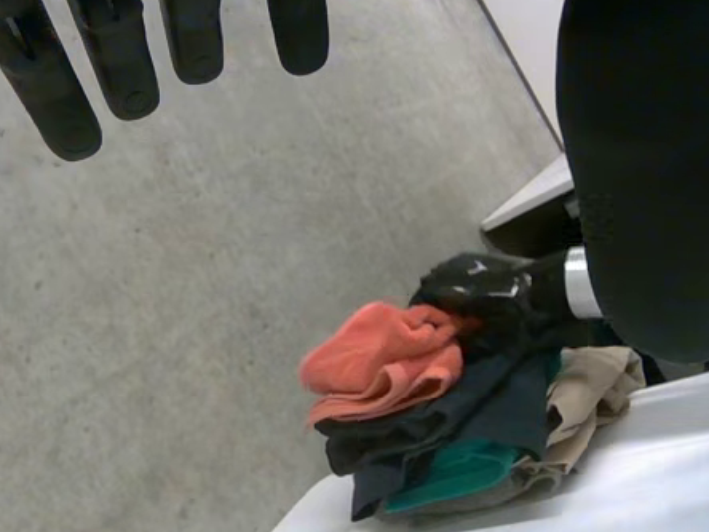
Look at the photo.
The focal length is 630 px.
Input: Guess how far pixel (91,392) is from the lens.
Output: 29.4 inches
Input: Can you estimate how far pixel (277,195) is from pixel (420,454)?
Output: 26.8 inches
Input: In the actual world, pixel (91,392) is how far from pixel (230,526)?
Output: 10.2 inches
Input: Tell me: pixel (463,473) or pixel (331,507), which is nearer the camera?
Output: pixel (463,473)
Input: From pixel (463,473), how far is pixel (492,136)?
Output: 67.7 inches
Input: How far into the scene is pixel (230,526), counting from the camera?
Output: 32.3 inches
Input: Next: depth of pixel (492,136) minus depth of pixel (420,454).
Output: 61.1 inches
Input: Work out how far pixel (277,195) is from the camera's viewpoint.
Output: 45.8 inches
